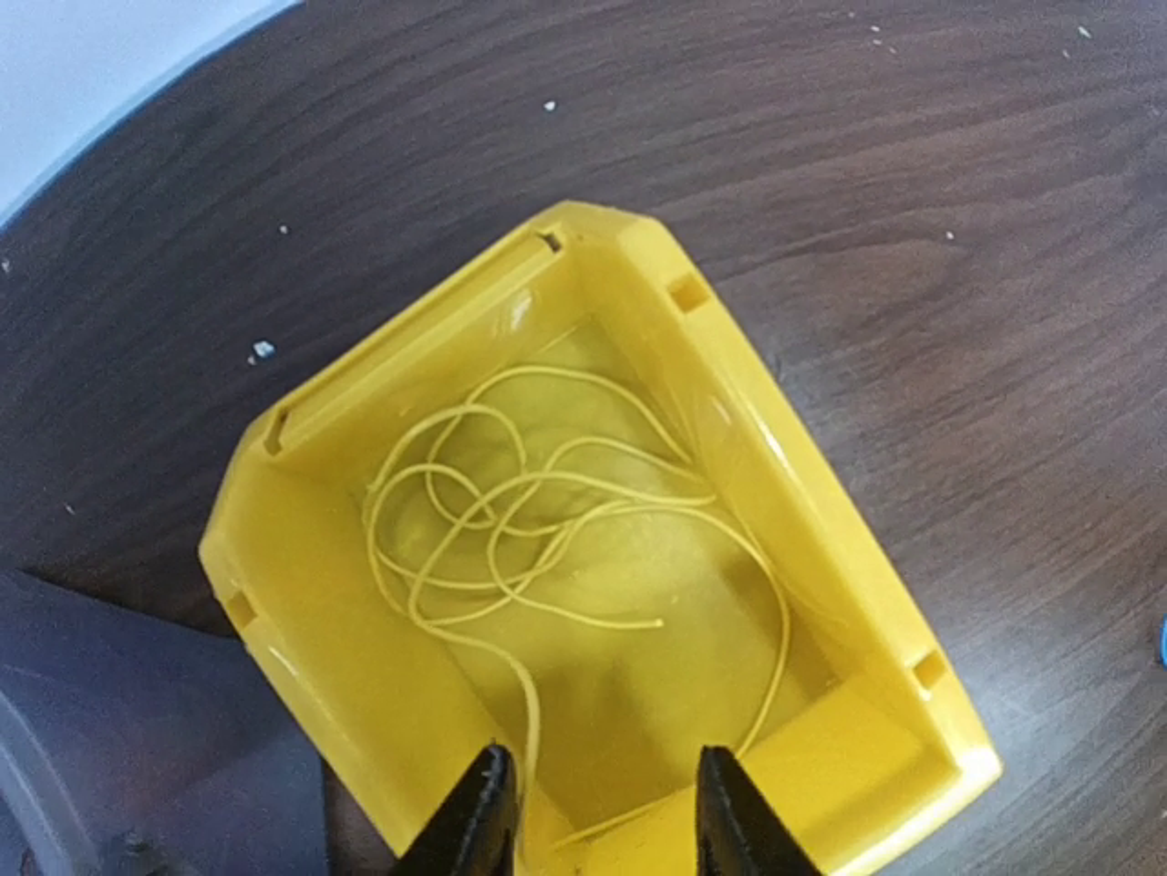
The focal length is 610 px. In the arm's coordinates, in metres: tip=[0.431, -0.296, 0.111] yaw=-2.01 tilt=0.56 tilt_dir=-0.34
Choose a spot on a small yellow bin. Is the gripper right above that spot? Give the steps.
Small yellow bin: at (868, 752)
Going straight down, the gripper lands at: (622, 667)
Offset right in the picture ≈ 0.064 m
Offset up in the picture ≈ -0.015 m
Picture right, in the arm's axes = (cos(yaw), sin(yaw)) = (cos(-2.01), sin(-2.01)) = (-0.425, -0.905)
Picture up, in the arm's axes = (-sin(yaw), cos(yaw)) = (0.905, -0.425)
Move = offset right × picture right + offset up × picture up = 0.064 × (-0.425, -0.905) + (-0.015) × (0.905, -0.425) = (-0.041, -0.052) m
Goal = tip + move = (0.431, -0.296) + (-0.041, -0.052) = (0.390, -0.348) m
Length of the move = √((-0.041)² + (-0.052)²) = 0.066 m
Lined up (within 0.02 m)? 0.066 ≥ 0.02, so no
